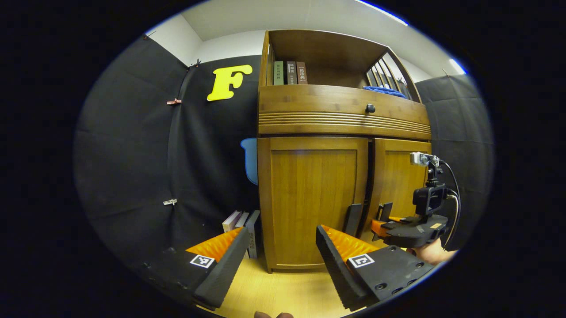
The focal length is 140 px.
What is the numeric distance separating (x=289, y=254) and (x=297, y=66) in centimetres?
88.3

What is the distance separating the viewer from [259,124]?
0.333 meters

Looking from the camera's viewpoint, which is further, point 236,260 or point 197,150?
point 197,150

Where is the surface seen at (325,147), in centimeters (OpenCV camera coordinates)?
(10.4, -3.8, 32.8)

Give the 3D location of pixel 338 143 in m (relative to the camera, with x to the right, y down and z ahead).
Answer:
(0.139, -0.049, 0.325)

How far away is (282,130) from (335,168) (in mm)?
171

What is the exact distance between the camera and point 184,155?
748mm

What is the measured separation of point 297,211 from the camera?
0.355m

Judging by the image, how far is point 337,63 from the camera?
599mm

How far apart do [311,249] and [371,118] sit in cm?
48.0

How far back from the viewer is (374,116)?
307 mm

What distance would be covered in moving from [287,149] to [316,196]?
6.21 inches

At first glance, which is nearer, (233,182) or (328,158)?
(328,158)

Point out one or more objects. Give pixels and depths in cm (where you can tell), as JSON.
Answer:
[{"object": "round knob", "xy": [370, 108], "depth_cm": 28.8}, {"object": "blue cloth", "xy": [384, 90], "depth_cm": 36.9}, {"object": "wooden floor", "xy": [283, 291]}]

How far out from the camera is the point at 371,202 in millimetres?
318

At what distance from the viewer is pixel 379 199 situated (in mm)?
316

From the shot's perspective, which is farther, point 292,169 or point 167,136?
point 167,136

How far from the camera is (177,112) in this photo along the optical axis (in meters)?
0.698
